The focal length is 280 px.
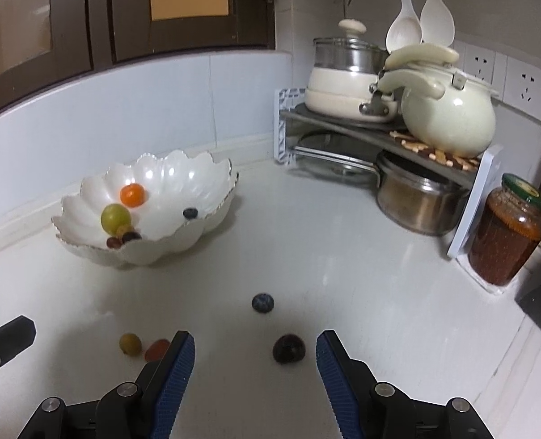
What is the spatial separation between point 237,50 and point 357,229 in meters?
0.451

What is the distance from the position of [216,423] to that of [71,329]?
200 millimetres

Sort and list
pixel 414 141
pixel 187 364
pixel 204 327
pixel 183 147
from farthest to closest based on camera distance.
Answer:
pixel 183 147, pixel 414 141, pixel 204 327, pixel 187 364

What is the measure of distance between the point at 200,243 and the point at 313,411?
25.9 cm

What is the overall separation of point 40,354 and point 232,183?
0.330 metres

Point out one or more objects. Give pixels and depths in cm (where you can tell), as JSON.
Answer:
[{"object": "tan fruit", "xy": [129, 344], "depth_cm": 21.4}, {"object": "dark plum", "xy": [288, 348], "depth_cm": 21.4}, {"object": "jar", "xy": [506, 236]}, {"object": "small red fruit", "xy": [158, 349]}, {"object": "cream kettle", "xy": [446, 118], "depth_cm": 30.3}, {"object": "white scalloped bowl", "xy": [166, 243], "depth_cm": 28.8}]

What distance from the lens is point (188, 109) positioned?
1.619ft

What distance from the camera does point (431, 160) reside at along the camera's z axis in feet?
1.041

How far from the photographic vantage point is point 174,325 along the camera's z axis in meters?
0.254

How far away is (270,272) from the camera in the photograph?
0.323 m

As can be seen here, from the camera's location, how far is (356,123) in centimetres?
41.5

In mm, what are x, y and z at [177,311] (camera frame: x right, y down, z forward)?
(-99, 96, 270)

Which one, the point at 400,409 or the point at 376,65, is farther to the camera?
the point at 376,65

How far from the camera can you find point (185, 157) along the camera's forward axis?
480 millimetres

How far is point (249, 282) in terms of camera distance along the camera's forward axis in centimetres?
30.8

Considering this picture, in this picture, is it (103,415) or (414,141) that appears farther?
(414,141)

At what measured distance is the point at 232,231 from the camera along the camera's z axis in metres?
0.392

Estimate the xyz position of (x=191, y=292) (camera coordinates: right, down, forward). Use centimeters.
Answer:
(-8.9, 8.1, 29.3)
